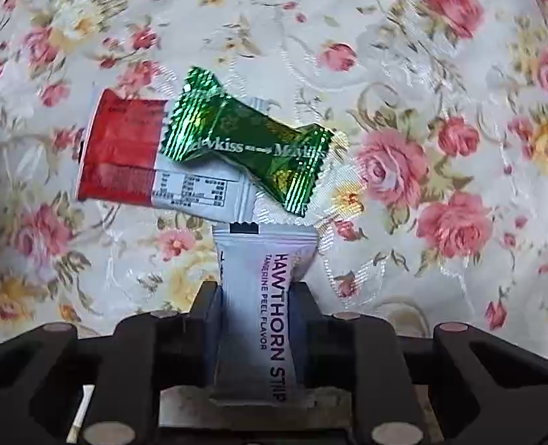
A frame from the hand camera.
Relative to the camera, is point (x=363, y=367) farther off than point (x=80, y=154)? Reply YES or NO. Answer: NO.
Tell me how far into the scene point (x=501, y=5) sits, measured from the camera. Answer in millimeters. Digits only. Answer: 177
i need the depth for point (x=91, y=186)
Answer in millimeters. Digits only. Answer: 183
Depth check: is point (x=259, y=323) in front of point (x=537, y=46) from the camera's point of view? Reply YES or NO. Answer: YES.
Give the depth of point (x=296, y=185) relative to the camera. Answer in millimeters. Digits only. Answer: 173
